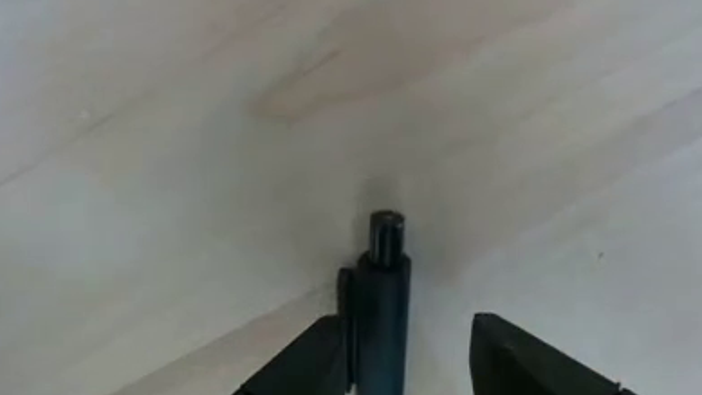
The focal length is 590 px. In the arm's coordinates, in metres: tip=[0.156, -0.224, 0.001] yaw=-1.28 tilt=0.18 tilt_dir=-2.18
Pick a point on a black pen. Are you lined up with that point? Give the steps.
Black pen: at (378, 385)
Where the gripper would land: (395, 320)
Offset right in the picture ≈ -0.004 m
Offset up in the picture ≈ -0.017 m
Picture right, in the arm's axes = (cos(yaw), sin(yaw)) = (cos(-1.28), sin(-1.28)) = (0.287, -0.958)
Picture up, in the arm's axes = (-sin(yaw), cos(yaw)) = (0.958, 0.287)
Move = offset right * picture right + offset up * picture up = -0.004 * (0.287, -0.958) + (-0.017) * (0.958, 0.287) = (-0.017, -0.001) m
Target = tip + move = (0.156, -0.224) + (-0.017, -0.001) = (0.139, -0.225) m
Distance to move = sqrt((-0.017)^2 + (-0.001)^2) = 0.017 m
Lined up (within 0.02 m)? 0.017 < 0.02, so yes
